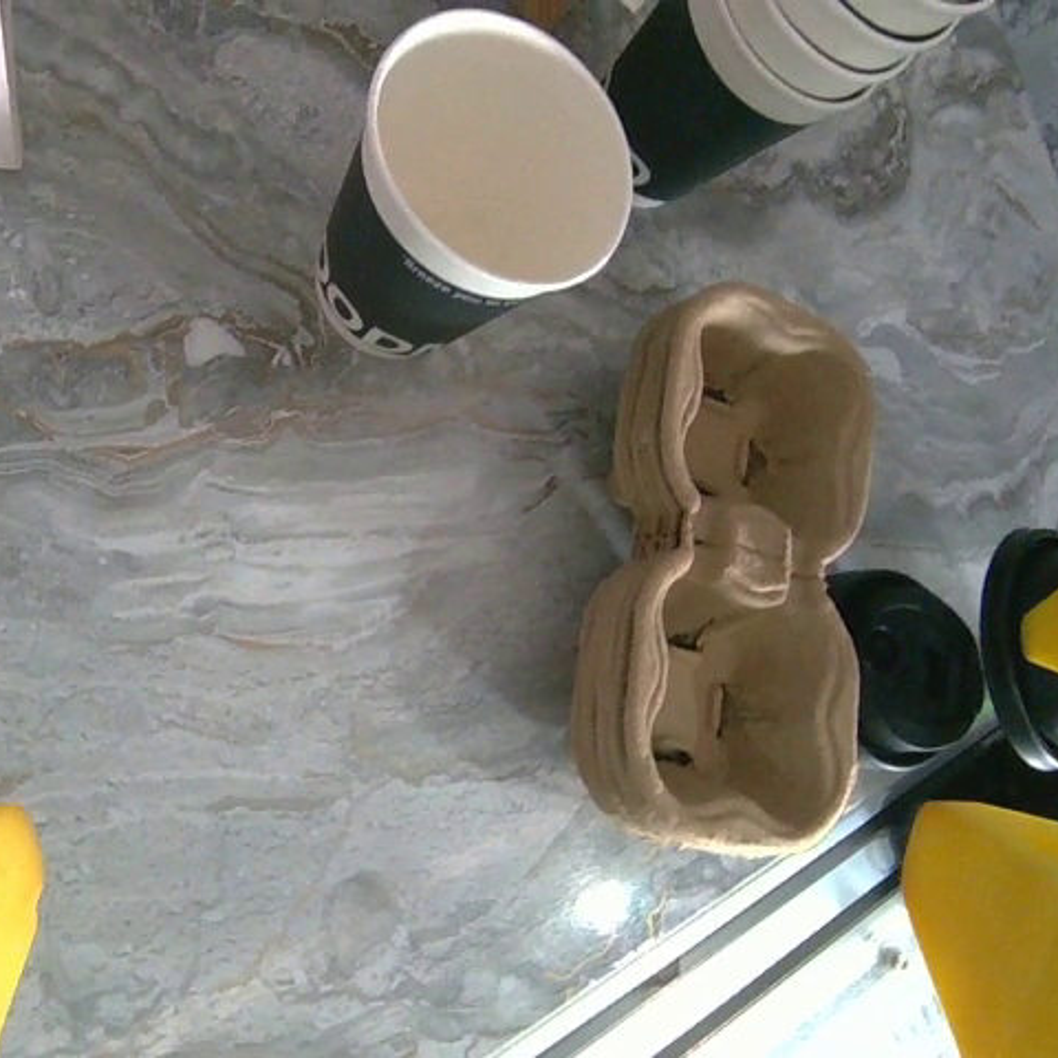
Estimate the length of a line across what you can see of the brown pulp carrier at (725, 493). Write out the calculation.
Real size ≈ 21.1 cm
Edges: (709, 850), (736, 284)
Apparent size = √((736 - 709)² + (850 - 284)²) = 567 px
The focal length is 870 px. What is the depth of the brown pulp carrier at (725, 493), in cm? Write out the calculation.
Depth = focal length × real size / apparent size = 870 × 21.1 / 567 = 32.4 cm
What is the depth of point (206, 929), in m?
0.294
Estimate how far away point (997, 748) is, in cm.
45.6
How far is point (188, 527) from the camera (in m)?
0.310
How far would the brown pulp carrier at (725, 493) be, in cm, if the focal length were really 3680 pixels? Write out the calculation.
Depth = focal length × real size / apparent size = 3680 × 21.1 / 567 = 136.9 cm
